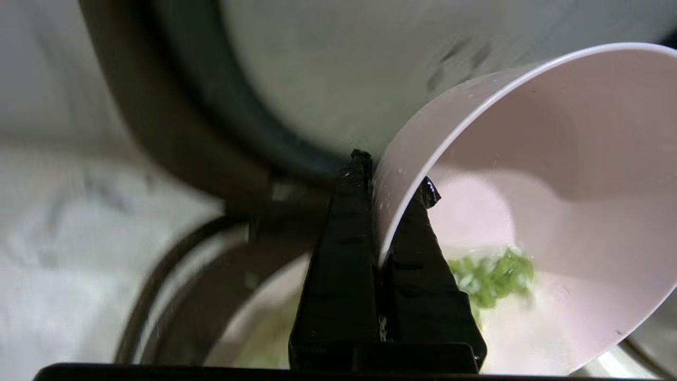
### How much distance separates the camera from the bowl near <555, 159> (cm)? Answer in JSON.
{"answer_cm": 14.4}

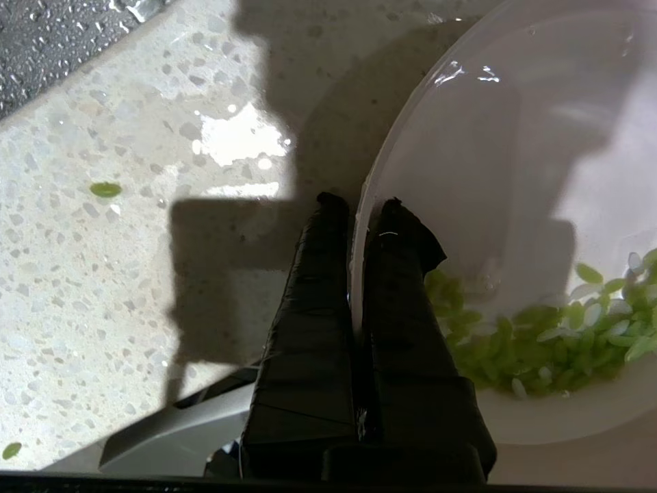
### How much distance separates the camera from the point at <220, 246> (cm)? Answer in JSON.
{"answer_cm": 11.6}

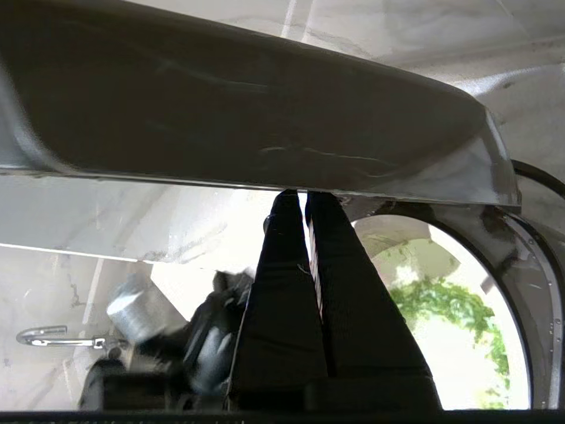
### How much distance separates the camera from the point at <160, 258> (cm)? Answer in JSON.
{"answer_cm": 70.8}

